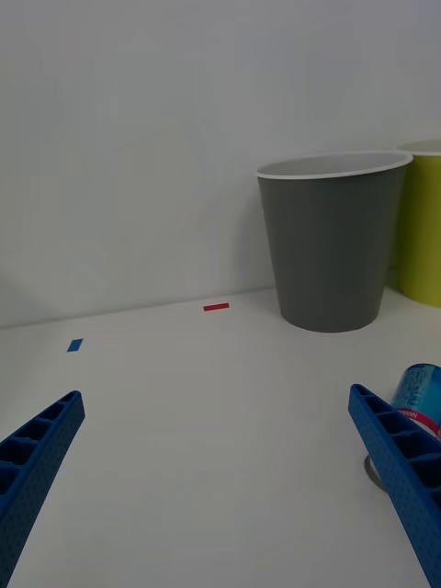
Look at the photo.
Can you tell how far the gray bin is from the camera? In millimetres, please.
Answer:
459 millimetres
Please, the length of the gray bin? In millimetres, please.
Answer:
282 millimetres
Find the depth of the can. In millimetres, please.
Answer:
324 millimetres
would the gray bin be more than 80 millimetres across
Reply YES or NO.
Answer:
YES
